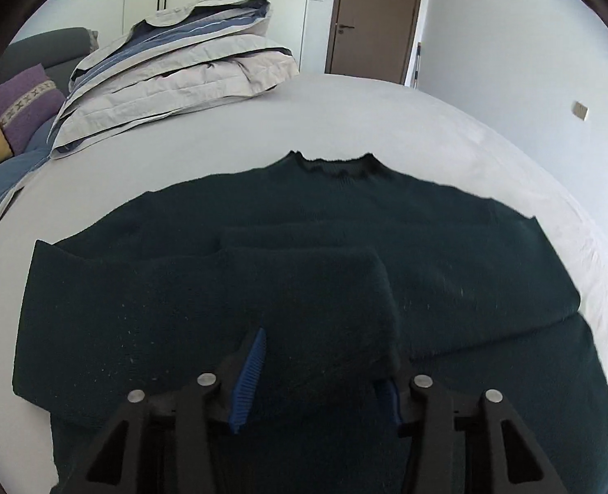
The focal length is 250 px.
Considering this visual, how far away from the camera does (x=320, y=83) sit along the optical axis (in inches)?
30.47

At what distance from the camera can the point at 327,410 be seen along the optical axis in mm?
98

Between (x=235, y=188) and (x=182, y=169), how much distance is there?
0.365ft

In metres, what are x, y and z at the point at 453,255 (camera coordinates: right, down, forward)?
(0.125, 0.005, 0.183)

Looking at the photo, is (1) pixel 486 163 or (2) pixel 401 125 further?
(2) pixel 401 125

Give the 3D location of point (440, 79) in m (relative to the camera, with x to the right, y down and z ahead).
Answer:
(1.220, -1.584, 1.685)

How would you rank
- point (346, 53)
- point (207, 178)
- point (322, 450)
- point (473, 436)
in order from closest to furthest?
point (473, 436), point (322, 450), point (207, 178), point (346, 53)

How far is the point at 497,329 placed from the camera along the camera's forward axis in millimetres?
134

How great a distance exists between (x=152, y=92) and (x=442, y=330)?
684 millimetres

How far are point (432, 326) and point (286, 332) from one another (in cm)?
9.1

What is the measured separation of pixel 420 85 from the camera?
2.004 metres

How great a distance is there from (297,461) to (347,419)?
0.032 m

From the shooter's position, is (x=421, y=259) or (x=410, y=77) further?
(x=410, y=77)

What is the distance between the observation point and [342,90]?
0.686m

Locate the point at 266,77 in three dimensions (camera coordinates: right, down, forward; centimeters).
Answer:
(-9.2, -40.0, 48.9)

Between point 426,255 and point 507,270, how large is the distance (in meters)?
0.093

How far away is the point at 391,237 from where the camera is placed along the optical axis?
191 mm

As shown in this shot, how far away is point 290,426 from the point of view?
9.3 cm

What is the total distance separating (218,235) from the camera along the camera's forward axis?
18.0cm

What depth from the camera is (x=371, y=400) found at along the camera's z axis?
0.101 meters

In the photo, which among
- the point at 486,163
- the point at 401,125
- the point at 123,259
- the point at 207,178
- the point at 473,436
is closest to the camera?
the point at 473,436

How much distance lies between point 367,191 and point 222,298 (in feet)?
0.576

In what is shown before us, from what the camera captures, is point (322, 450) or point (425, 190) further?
point (425, 190)
